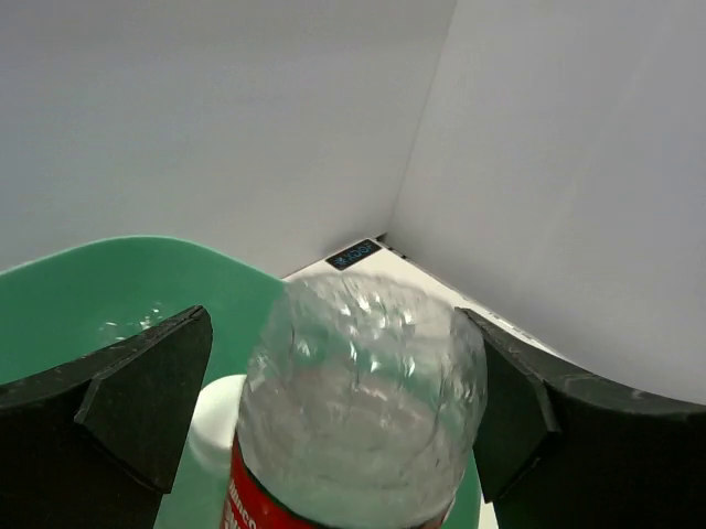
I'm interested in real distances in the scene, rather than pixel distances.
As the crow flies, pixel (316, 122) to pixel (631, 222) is 41 cm.
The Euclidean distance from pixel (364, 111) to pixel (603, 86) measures 29 cm.
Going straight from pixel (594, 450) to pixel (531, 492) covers 3 cm.
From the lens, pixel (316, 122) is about 50 cm away.
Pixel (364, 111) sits 56 cm from the camera.
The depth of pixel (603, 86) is 51 cm.
